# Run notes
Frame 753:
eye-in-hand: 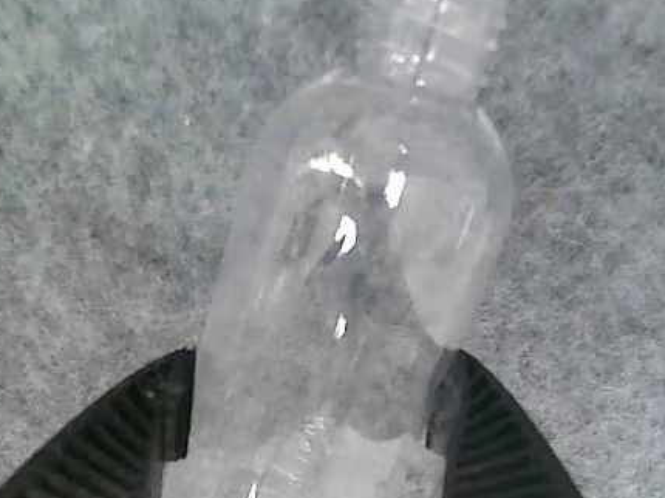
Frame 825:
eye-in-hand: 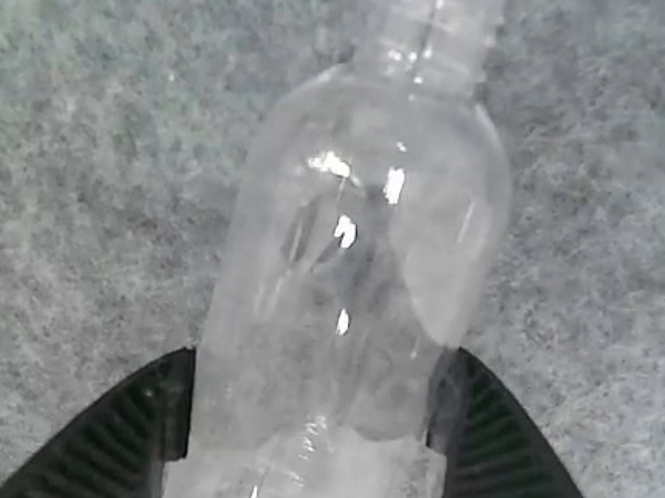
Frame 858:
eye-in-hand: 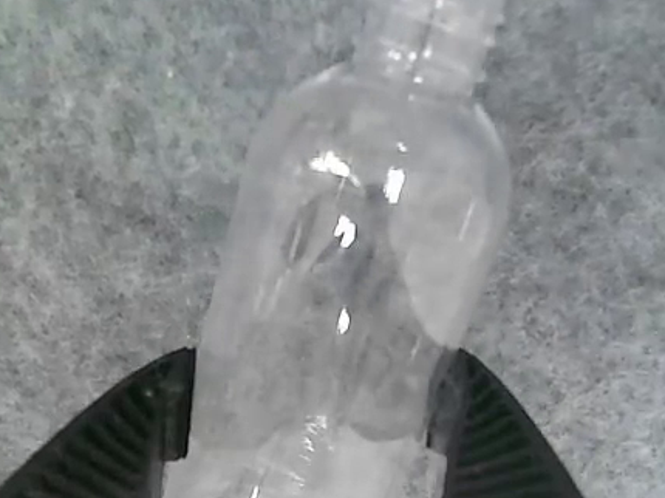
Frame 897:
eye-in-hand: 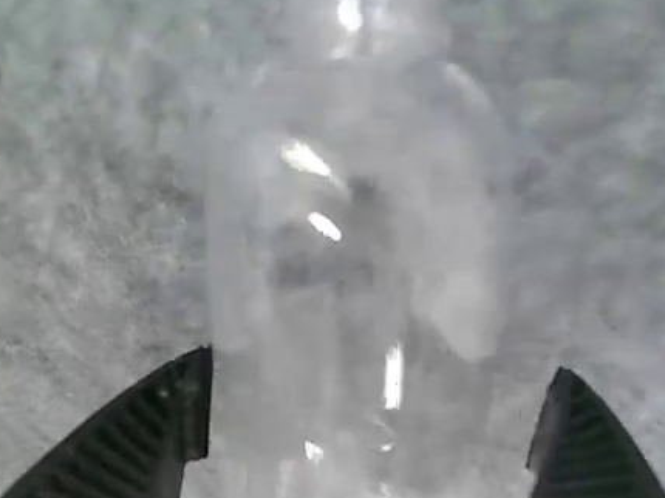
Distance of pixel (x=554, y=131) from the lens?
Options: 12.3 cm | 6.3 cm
12.3 cm
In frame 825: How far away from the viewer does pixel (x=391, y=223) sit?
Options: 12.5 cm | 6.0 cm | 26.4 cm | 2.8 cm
12.5 cm
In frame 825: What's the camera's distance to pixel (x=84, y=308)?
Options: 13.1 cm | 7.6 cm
13.1 cm
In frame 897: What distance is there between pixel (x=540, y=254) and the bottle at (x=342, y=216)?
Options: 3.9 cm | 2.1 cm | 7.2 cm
3.9 cm
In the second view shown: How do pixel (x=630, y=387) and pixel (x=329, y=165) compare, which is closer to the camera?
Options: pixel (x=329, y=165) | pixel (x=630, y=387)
pixel (x=329, y=165)
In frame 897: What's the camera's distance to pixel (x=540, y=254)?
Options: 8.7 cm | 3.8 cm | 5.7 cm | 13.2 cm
13.2 cm
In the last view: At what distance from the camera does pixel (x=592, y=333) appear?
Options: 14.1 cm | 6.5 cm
14.1 cm
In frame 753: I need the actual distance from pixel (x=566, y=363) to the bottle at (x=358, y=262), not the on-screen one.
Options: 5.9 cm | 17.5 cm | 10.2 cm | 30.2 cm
5.9 cm
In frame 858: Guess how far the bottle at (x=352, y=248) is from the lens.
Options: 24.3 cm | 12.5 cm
12.5 cm
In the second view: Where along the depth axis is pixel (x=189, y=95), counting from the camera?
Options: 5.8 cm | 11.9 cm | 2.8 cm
11.9 cm
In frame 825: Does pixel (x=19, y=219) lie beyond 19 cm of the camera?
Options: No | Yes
No
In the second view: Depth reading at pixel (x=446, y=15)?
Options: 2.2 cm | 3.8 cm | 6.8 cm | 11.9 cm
11.9 cm
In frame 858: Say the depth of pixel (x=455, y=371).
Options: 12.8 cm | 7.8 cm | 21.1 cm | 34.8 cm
12.8 cm
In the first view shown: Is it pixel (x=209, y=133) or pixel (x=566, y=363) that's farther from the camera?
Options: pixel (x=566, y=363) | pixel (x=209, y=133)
pixel (x=566, y=363)
